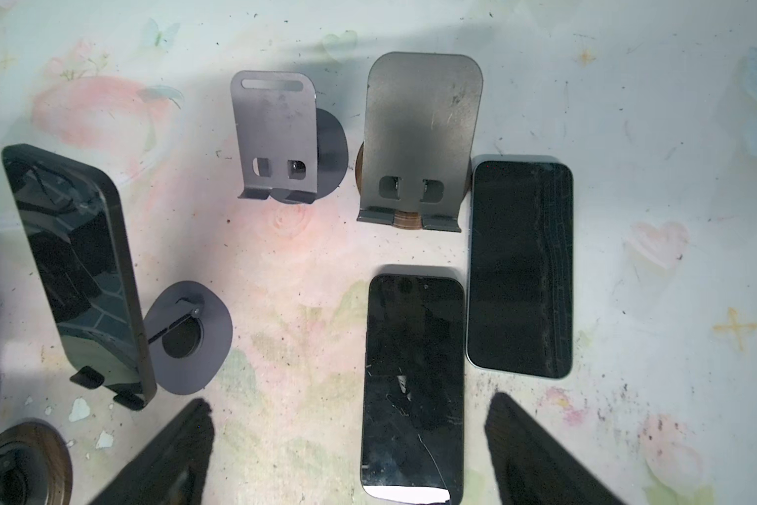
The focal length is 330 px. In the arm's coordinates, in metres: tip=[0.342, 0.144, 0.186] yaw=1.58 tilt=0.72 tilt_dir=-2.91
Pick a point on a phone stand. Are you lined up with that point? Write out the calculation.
Phone stand: at (423, 92)
Spot straight below the gripper: (382, 344)
Gap right in the image ≈ 0.036 m
Gap up in the image ≈ 0.145 m
Image right, in the arm's axes = (cos(yaw), sin(yaw)) = (cos(1.58), sin(1.58)) = (-0.009, 1.000)
Image up, in the arm's axes = (-sin(yaw), cos(yaw)) = (-1.000, -0.009)
Move = gap right × image right + gap up × image up = 0.036 × (-0.009, 1.000) + 0.145 × (-1.000, -0.009) = (-0.145, 0.035) m
Target = tip + move = (0.342, 0.144) + (-0.145, 0.035) = (0.197, 0.179) m
Distance to move = √((-0.145)² + 0.035²) = 0.149 m
Lined up (within 0.02 m)? 0.149 ≥ 0.02, so no
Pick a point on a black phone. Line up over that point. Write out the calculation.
Black phone: at (64, 194)
Spot straight below the gripper: (382, 344)
Gap right in the image ≈ -0.139 m
Gap up in the image ≈ 0.077 m
Image right, in the arm's axes = (cos(yaw), sin(yaw)) = (cos(1.58), sin(1.58)) = (-0.009, 1.000)
Image up, in the arm's axes = (-sin(yaw), cos(yaw)) = (-1.000, -0.009)
Move = gap right × image right + gap up × image up = -0.139 × (-0.009, 1.000) + 0.077 × (-1.000, -0.009) = (-0.076, -0.140) m
Target = tip + move = (0.342, 0.144) + (-0.076, -0.140) = (0.266, 0.004) m
Distance to move = √((-0.076)² + (-0.140)²) = 0.159 m
Already lined up (within 0.02 m)? 0.159 ≥ 0.02, so no
